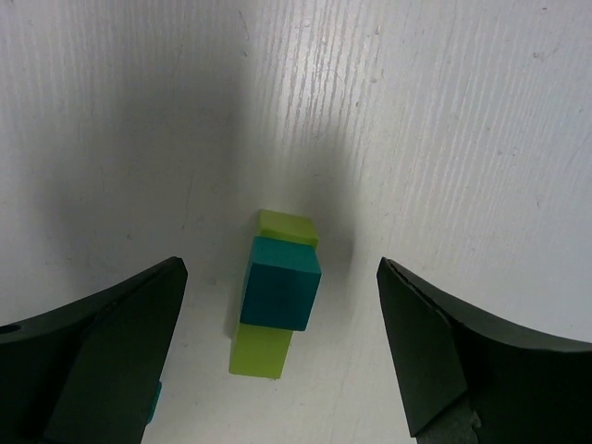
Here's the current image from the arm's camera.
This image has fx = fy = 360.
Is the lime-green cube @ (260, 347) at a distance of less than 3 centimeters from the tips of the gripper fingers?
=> No.
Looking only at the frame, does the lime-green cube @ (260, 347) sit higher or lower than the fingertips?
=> Lower.
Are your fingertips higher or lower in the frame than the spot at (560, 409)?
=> Higher.
